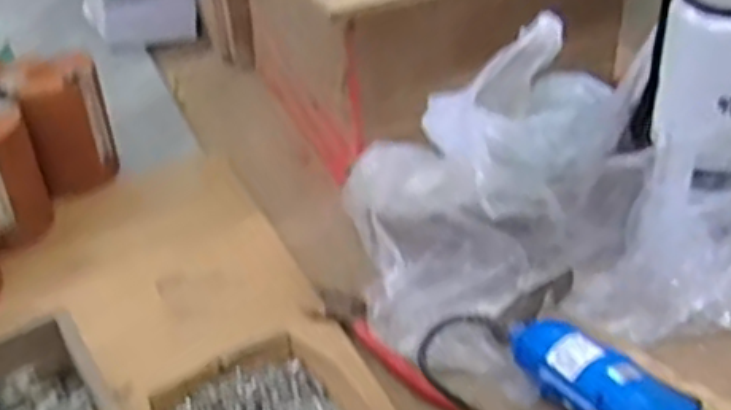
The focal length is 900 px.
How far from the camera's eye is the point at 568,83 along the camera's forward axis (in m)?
0.67

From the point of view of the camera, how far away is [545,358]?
0.55m

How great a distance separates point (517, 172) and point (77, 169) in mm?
370

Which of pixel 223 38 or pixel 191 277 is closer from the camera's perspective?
pixel 191 277

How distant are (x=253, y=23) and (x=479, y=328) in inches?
18.05

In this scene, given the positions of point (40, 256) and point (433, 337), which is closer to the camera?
point (433, 337)

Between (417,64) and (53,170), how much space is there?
313 millimetres

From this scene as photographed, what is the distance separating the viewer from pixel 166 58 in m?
0.96

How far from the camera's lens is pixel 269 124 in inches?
33.73

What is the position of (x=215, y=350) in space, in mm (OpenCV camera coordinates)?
(-102, 99, 604)

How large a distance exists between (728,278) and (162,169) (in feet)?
1.52

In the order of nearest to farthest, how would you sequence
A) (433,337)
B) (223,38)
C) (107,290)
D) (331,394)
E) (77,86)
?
1. (331,394)
2. (433,337)
3. (107,290)
4. (77,86)
5. (223,38)

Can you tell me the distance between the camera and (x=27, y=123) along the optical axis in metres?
0.71

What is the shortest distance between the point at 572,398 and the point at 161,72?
57.1 cm

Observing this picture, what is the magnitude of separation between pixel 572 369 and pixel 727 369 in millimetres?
118

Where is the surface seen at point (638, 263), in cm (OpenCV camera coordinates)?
(19.0, 4.1, 63.9)

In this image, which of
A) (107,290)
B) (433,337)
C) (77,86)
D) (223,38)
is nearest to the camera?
(433,337)

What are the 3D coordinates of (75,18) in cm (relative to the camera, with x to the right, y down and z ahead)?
(-34.6, -22.3, 106.8)

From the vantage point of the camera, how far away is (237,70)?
0.94 metres

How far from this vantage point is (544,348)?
560 millimetres

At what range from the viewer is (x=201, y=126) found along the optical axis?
854 millimetres

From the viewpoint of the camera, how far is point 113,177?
776 mm

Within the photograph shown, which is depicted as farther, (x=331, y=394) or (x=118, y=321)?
(x=118, y=321)
